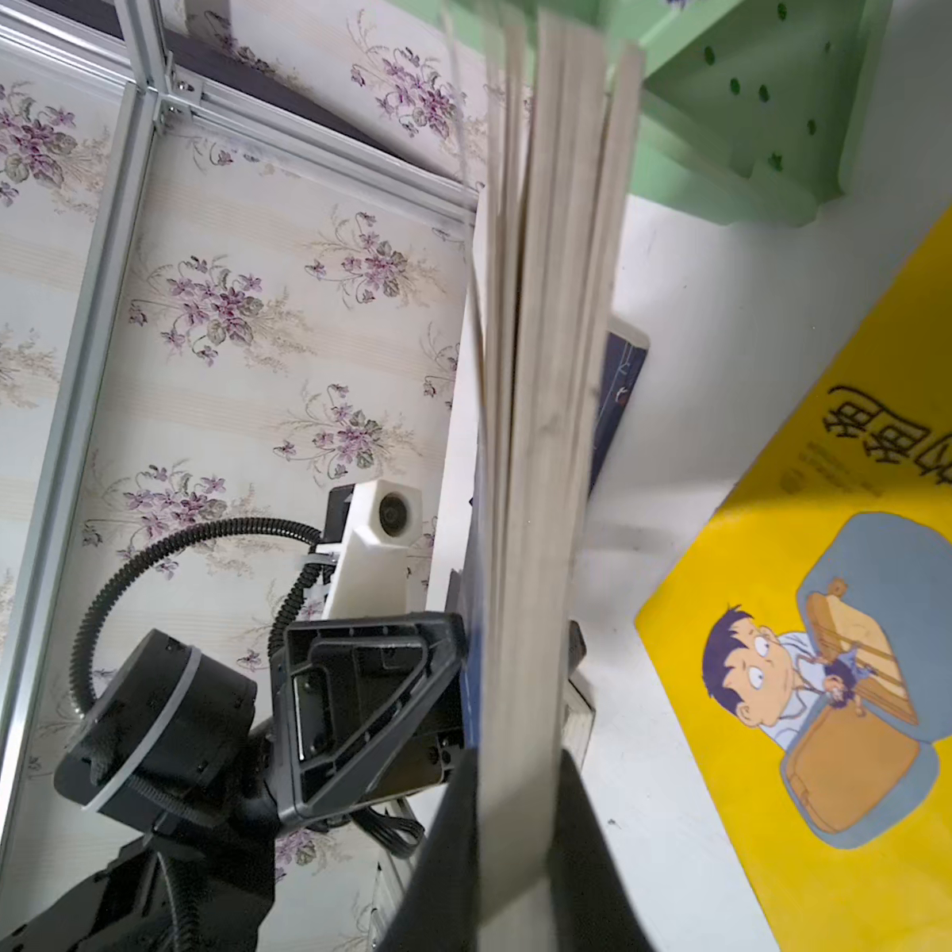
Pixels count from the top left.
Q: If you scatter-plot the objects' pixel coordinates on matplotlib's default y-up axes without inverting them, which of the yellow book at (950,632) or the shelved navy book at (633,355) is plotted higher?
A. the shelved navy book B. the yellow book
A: B
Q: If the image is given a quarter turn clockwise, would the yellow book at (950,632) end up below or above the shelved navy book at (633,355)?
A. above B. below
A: B
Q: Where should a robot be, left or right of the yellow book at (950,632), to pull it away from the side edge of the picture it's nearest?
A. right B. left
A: B
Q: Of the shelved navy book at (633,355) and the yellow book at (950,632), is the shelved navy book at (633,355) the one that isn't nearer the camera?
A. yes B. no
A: A
